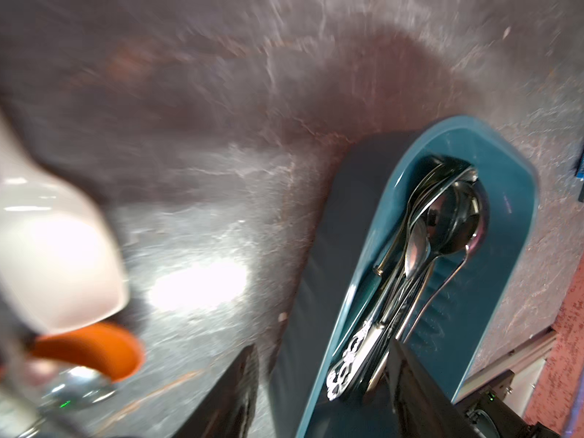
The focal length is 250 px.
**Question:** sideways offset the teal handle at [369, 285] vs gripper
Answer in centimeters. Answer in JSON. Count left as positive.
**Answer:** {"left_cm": -3.6}

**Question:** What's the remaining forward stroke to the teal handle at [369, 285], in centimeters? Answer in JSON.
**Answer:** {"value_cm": 9.2}

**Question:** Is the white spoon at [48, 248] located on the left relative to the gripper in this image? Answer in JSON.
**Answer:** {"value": true}

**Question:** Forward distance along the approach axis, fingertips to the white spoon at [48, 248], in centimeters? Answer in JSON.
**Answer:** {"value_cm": 2.3}

